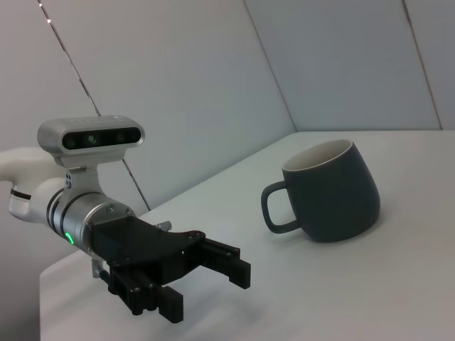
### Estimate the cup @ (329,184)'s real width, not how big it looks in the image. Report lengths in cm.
13.3

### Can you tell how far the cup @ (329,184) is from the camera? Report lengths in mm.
442

